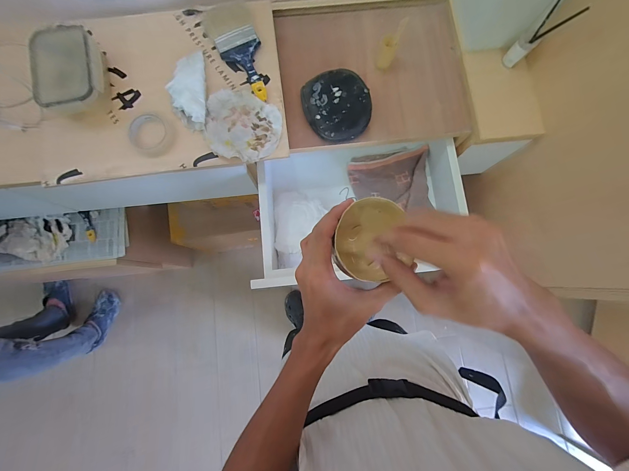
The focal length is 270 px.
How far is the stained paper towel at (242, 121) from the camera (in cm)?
59.0
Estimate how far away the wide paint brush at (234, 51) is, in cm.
60.3
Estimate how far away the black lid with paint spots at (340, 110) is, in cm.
62.3
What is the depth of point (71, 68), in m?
0.538
